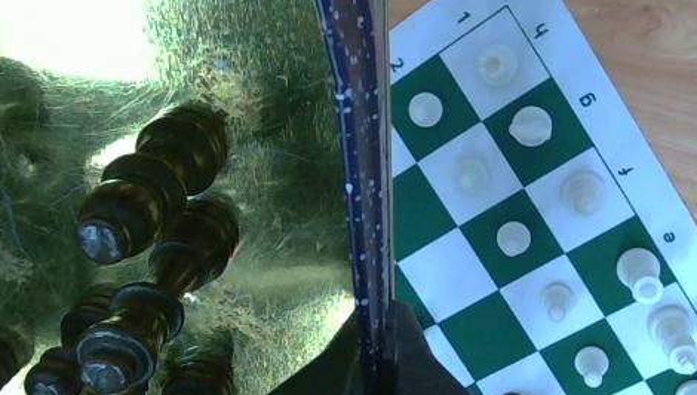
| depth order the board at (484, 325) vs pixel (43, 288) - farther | board at (484, 325) |
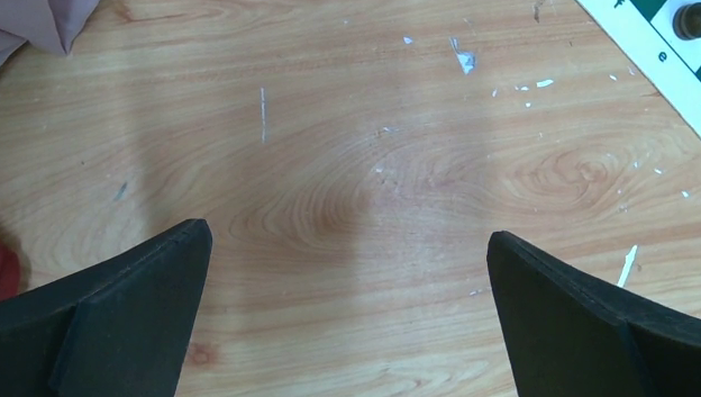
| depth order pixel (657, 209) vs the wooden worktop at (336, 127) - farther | pixel (657, 209) |
